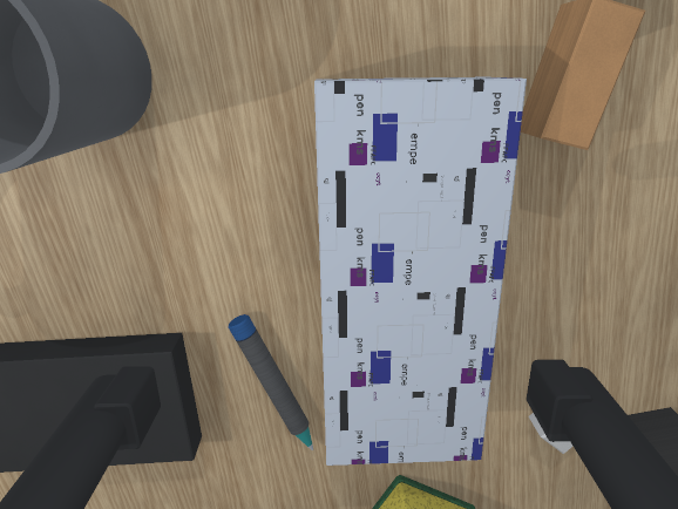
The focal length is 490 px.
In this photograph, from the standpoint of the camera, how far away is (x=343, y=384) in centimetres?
25.2

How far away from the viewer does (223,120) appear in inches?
10.14

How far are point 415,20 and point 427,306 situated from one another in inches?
5.56

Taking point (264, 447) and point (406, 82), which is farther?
point (264, 447)

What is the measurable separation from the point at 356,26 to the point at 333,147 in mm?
76

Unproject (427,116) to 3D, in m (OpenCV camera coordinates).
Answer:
(0.037, -0.058, 0.206)

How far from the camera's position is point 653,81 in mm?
256

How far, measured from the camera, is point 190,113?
0.839 feet

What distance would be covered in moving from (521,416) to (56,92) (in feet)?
1.05

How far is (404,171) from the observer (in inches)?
8.42

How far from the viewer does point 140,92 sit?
0.775 feet

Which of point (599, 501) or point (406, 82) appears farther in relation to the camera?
point (599, 501)

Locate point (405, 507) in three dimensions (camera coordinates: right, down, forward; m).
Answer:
(0.044, 0.167, 0.318)

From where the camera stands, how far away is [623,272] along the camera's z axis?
0.29 meters

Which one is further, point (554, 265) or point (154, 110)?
point (554, 265)

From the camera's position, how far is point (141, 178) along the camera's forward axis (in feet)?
0.88

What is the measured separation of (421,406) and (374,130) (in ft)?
0.48
